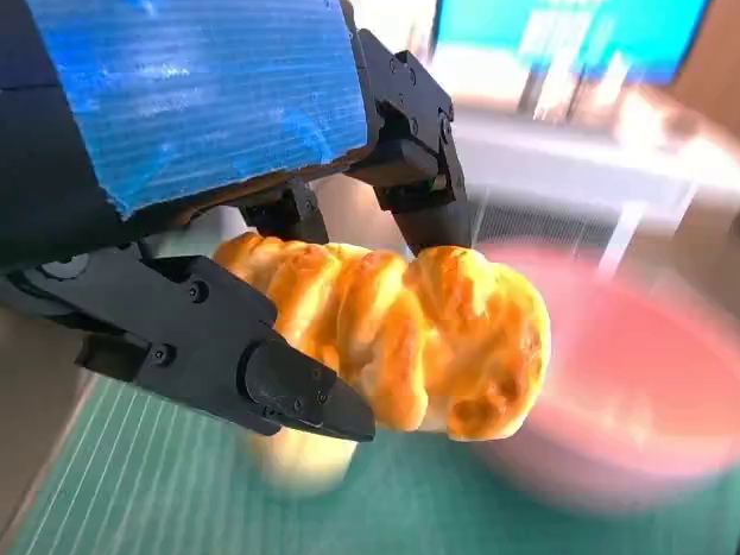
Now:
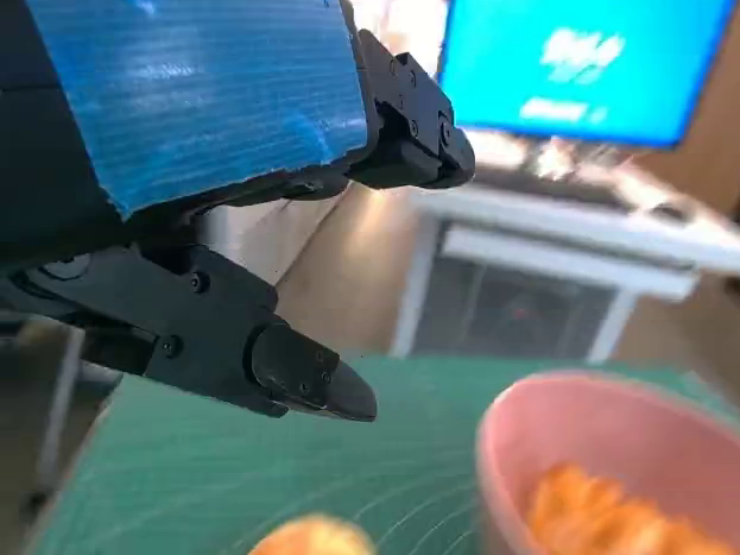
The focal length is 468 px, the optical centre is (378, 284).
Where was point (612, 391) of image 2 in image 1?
[573, 255]
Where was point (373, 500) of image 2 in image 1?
hidden
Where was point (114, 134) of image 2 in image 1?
on the gripper
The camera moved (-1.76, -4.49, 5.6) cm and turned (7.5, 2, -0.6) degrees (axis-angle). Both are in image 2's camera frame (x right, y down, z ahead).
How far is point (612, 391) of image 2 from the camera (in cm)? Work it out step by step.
Match in image 1: (573, 255)
Lens distortion: small
Corrected for the turn = (573, 255) rotated by (-7.5, -2, 0.6) degrees = (554, 318)
Parallax in y = 318 - 391 = -73 px
Pixels from centre = 318 - 284 = 34 px
Depth = (focal length * move down - pixels from centre * move ahead) / parallax = (468 * (-4.49) - 34 * 5.6) / (-73) = (-2101.32 - 190.4) / (-73) = -2291.72 / (-73) = 31.4 cm
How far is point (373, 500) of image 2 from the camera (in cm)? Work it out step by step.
Match in image 1: hidden, so can't triangulate
Depth by eye ≈ 31.4 cm
